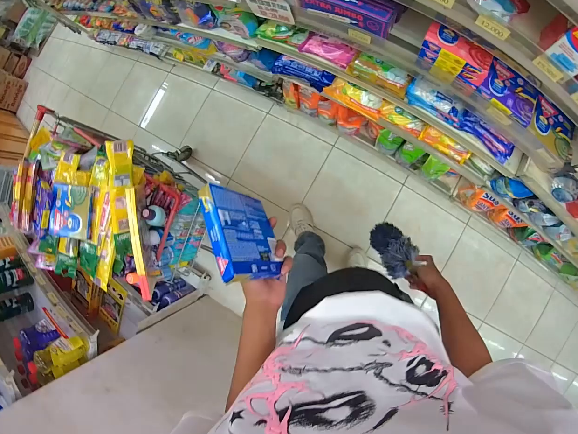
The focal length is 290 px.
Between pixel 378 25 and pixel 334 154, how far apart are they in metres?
0.930

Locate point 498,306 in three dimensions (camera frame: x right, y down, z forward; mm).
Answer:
(1128, 486, 1209)

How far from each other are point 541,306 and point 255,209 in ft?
5.541

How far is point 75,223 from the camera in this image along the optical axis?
607 mm

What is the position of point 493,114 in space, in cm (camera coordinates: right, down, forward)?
(42.1, -22.3, 46.5)

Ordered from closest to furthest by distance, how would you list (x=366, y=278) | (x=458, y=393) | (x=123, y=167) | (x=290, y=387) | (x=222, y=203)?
(x=458, y=393), (x=290, y=387), (x=222, y=203), (x=366, y=278), (x=123, y=167)

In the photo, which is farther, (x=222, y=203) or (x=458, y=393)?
(x=222, y=203)

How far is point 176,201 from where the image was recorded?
752 millimetres

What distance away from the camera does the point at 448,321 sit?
1.525 feet

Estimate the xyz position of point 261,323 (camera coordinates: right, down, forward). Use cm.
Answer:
(-4.7, 16.7, 43.3)

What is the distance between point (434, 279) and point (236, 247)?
17.52 inches

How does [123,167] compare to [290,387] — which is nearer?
[290,387]

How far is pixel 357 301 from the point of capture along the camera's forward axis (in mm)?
458

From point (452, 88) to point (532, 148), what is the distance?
238 millimetres

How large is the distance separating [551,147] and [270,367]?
69.5 cm

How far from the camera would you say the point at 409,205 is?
1.290m

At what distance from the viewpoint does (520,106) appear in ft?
1.368

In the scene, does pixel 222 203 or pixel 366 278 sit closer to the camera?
pixel 222 203

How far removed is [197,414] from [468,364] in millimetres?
406

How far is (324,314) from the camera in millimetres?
451

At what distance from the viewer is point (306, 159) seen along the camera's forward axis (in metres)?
1.404

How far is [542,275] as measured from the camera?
3.627ft

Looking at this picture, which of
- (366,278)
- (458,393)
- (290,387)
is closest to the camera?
(458,393)
